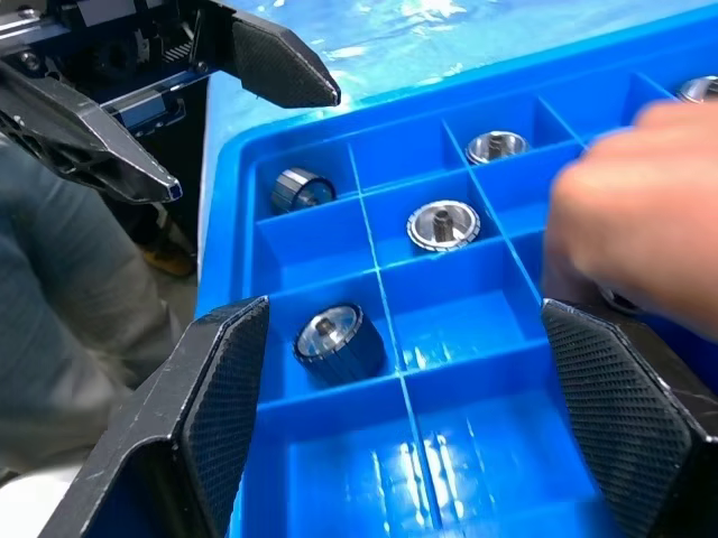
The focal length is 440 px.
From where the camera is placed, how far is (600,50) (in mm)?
217

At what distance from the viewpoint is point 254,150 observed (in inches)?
9.13

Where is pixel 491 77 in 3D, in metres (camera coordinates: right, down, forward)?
(0.069, -0.098, 0.221)

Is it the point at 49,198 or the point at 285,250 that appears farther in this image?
the point at 49,198

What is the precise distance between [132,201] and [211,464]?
0.282ft

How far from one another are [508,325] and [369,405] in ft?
0.224

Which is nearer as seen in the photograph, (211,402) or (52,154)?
(211,402)

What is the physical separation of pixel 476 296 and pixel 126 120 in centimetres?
15.4

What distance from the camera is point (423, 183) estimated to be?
0.678 ft

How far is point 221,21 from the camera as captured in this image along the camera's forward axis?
16.4cm

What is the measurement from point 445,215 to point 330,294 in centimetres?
6.2

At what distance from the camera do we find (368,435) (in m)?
0.160

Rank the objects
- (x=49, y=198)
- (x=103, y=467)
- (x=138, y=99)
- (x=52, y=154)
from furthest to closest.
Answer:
1. (x=49, y=198)
2. (x=138, y=99)
3. (x=52, y=154)
4. (x=103, y=467)

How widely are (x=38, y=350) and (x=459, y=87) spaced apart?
0.605 m

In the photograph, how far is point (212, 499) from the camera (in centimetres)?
6.6

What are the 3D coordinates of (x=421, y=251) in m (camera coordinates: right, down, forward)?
(0.030, -0.009, 0.198)

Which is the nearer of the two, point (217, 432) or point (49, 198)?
point (217, 432)

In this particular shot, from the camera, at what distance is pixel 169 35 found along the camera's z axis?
0.526ft

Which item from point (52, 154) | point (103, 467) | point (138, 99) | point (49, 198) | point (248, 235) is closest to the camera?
point (103, 467)

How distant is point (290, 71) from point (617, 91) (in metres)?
0.177

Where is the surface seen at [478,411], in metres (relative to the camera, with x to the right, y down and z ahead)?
(0.044, 0.050, 0.156)

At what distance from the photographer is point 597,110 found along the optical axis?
0.234 metres

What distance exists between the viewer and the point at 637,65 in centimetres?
22.2
